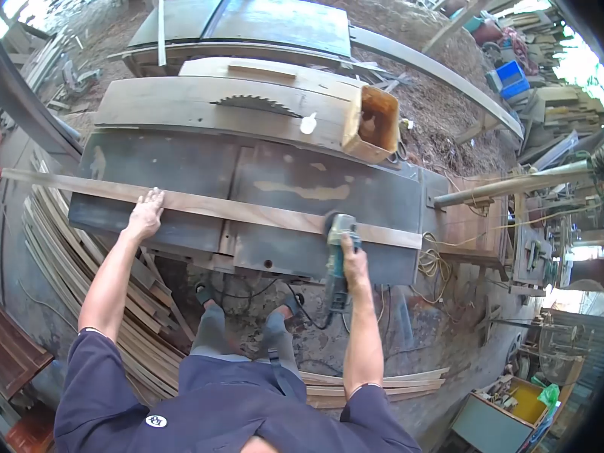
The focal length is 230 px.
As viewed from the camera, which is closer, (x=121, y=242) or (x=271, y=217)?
(x=121, y=242)

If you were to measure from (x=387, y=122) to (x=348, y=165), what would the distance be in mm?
185

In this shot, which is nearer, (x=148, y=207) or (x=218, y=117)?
(x=148, y=207)

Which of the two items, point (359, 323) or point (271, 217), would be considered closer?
point (359, 323)

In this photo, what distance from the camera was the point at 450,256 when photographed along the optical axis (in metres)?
1.65

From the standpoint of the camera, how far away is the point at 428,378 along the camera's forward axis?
1.59 m

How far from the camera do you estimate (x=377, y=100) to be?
0.59 meters

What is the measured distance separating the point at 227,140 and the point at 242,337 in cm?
118.8

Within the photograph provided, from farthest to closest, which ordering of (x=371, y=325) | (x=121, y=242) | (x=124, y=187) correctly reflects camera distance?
1. (x=124, y=187)
2. (x=371, y=325)
3. (x=121, y=242)

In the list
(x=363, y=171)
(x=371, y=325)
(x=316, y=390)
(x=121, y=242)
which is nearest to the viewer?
(x=121, y=242)

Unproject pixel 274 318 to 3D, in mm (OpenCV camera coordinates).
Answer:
(-143, 497, 1175)

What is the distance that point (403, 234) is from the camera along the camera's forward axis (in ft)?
2.32

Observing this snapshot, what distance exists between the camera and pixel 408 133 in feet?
5.93

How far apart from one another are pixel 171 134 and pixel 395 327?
70.25 inches

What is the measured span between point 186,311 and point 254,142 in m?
1.13

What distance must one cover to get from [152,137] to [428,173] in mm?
1925

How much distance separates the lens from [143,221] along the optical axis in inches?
17.20

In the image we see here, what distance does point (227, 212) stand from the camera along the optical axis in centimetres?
59.8

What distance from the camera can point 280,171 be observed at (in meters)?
0.65

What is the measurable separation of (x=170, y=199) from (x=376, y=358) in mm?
638

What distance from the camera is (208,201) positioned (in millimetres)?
585

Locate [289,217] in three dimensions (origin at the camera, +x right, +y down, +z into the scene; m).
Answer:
(-0.033, -0.025, 0.631)

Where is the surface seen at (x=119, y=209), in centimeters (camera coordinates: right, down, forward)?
(-53.5, -5.1, 52.9)
